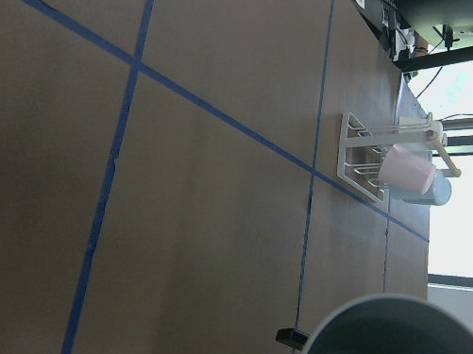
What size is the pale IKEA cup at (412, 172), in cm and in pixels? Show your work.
True size ≈ 9.1 cm
Edge pixels: (383, 160), (431, 181)
Size in pixels = √((431 − 383)² + (181 − 160)²) = 52 px
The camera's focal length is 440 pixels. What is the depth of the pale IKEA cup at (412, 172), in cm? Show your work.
Depth = focal length × true size / size in pixels = 440 × 9.1 / 52 = 77.0 cm
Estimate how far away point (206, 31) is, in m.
0.533
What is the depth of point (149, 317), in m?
0.446
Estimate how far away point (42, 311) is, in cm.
35.4
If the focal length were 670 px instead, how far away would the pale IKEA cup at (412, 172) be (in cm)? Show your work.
Depth = focal length × true size / size in pixels = 670 × 9.1 / 52 = 117.2 cm
